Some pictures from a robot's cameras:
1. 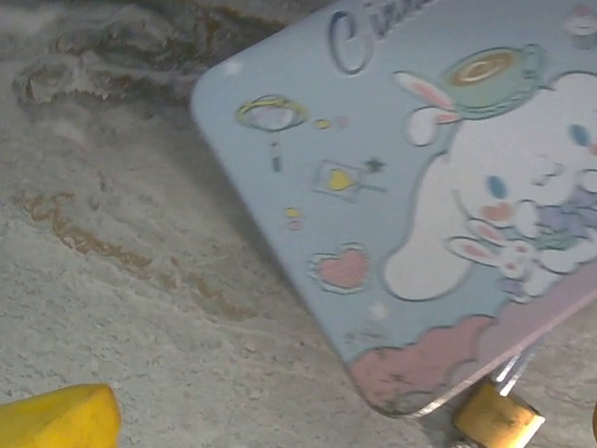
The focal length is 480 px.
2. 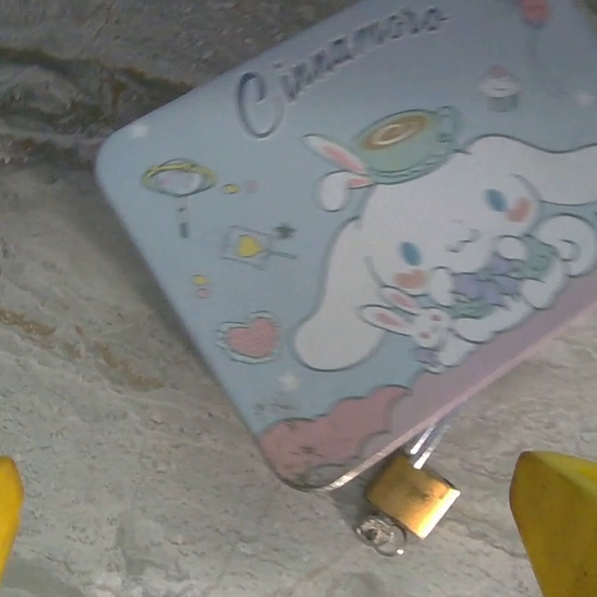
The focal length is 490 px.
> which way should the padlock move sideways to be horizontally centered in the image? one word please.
left
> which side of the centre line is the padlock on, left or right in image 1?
right
